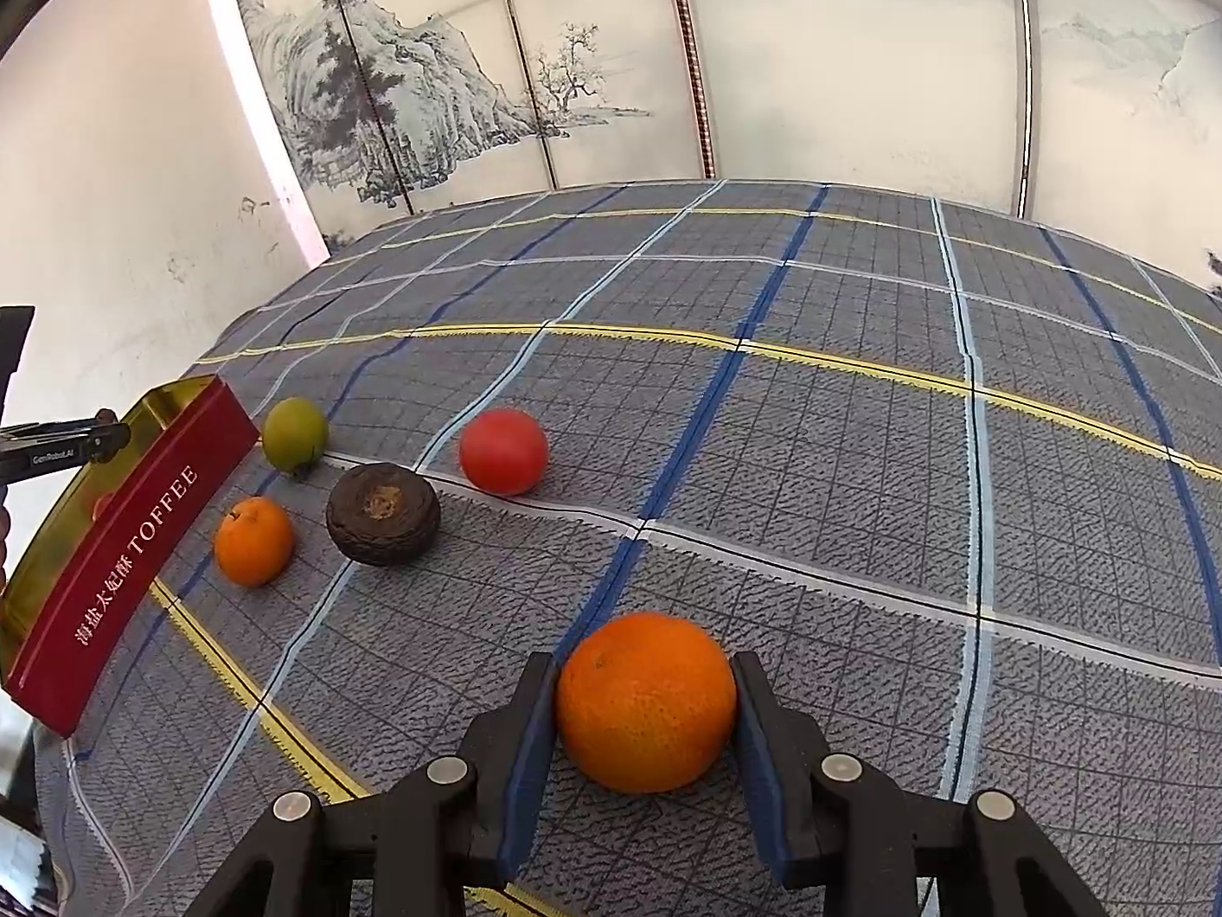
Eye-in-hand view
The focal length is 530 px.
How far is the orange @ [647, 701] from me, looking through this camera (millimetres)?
Roughly 98 millimetres.
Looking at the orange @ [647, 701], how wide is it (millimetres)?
Roughly 37 millimetres.
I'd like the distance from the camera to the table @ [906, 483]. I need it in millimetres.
Roughly 157 millimetres.
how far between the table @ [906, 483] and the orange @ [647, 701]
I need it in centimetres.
Roughly 11.4 centimetres.
